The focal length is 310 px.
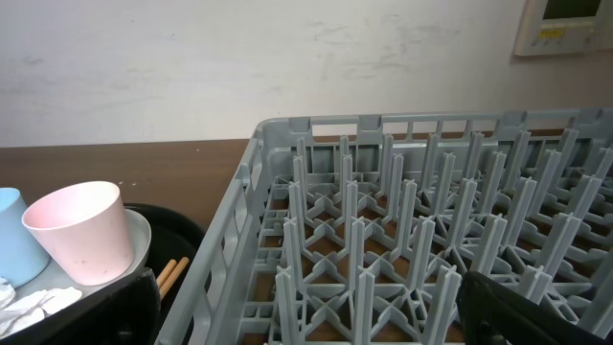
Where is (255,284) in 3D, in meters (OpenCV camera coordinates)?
(-0.047, 0.110, 0.304)

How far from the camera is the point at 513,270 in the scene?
0.294 meters

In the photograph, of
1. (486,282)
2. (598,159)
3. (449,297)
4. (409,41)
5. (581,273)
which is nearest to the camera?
(486,282)

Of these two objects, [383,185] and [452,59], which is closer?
[383,185]

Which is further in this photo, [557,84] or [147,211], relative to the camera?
[557,84]

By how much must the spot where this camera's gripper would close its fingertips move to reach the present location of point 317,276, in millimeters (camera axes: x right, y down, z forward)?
(13, 65, 201)

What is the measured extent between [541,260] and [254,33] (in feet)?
1.684

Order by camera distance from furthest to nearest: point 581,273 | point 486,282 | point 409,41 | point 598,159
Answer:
point 409,41, point 598,159, point 581,273, point 486,282

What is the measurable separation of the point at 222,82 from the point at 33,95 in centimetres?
38.6

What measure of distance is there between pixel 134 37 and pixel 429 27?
51.8 centimetres

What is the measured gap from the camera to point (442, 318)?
209 mm

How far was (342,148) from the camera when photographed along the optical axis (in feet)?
1.392

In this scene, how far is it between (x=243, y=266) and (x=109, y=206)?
0.440 feet

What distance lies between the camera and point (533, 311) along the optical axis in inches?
2.66

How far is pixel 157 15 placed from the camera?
53.3 centimetres

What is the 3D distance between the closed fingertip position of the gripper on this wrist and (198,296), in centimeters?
12.4

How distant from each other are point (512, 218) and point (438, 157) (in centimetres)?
13.3

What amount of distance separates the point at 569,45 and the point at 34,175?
37.97 inches

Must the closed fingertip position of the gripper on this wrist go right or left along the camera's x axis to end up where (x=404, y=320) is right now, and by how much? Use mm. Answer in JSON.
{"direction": "right", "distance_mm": 81}

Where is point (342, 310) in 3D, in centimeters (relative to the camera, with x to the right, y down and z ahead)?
(3.3, 11.8, 26.5)

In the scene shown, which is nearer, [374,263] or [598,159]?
[374,263]

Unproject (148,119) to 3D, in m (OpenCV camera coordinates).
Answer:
(-0.313, -0.105, 0.625)

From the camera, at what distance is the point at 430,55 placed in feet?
1.794

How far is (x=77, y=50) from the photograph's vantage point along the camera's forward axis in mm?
566

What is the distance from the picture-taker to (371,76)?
0.569 metres

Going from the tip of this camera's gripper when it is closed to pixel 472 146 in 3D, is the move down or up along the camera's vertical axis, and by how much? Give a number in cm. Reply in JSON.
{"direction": "up", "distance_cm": 6.6}

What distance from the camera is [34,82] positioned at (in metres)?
0.599
